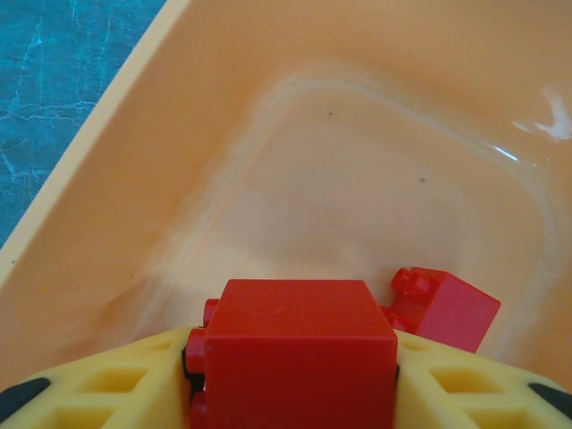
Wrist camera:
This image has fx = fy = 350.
To avoid the orange tub at x=375, y=134, the gripper should sidestep left.
the depth move for the red brick at x=295, y=326 to reach the orange tub at x=375, y=134, relative to the camera, is farther
The red brick at x=295, y=326 is the target; the vertical direction the orange tub at x=375, y=134 needs to travel in the image is down.
